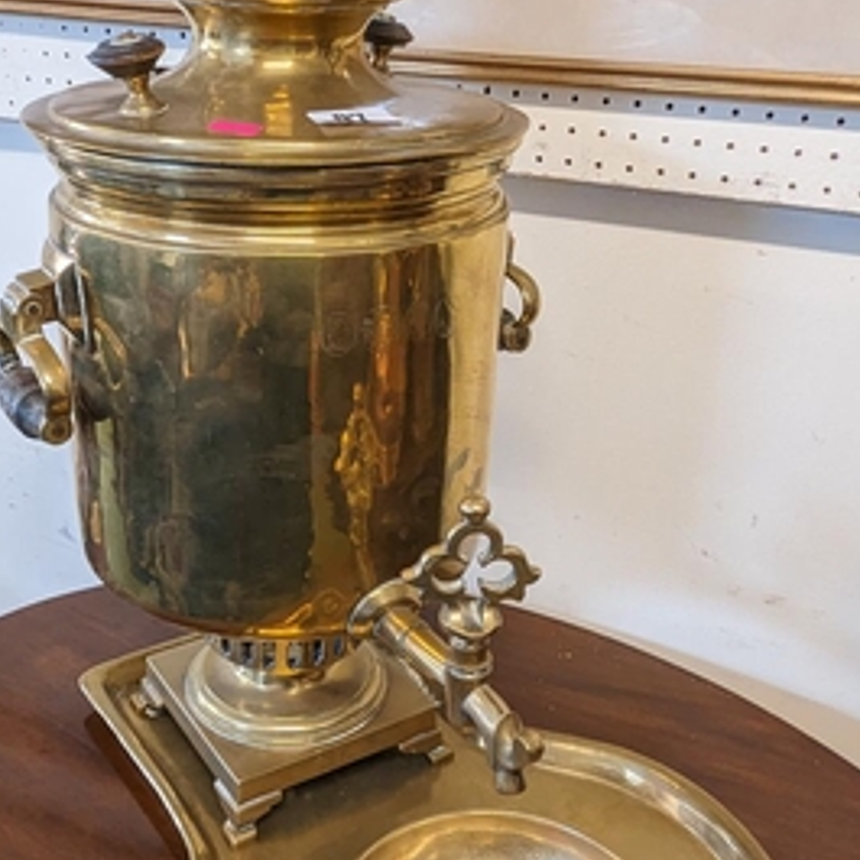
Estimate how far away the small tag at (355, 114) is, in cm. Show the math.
Opposite edges: (307, 116), (398, 116)
Actual span ≈ 5.1 cm
Span in the image = 398 − 307 = 91 px
Focal length ≈ 1130 px
Distance = focal length × actual span ÷ span in the image = 1130 × 5.1 ÷ 91 = 63.3 cm
